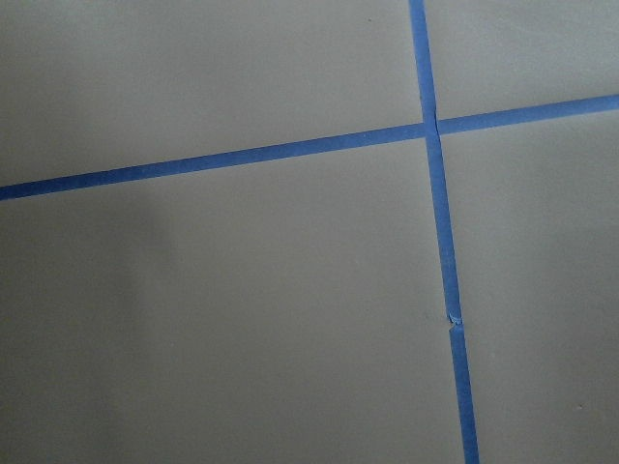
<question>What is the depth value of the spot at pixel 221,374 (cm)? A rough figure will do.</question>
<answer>Close to 33cm.</answer>
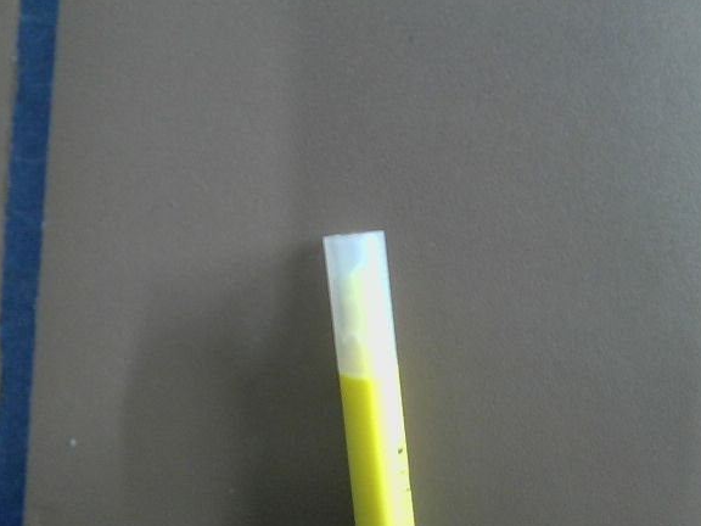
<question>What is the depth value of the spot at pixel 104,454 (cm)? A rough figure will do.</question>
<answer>Close to 15cm.</answer>
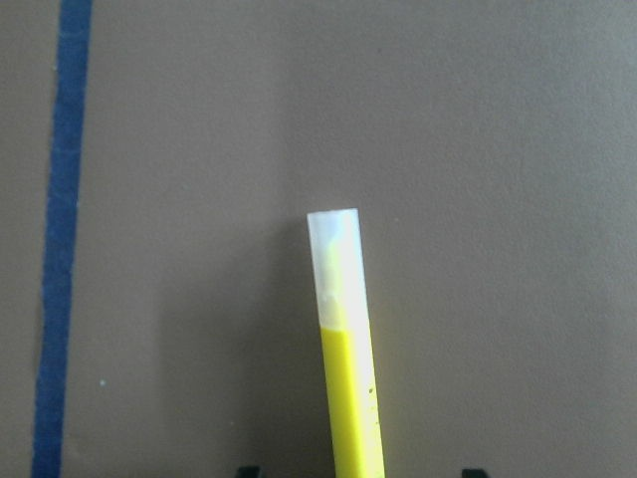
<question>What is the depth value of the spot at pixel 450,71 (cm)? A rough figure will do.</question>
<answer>Close to 15cm.</answer>
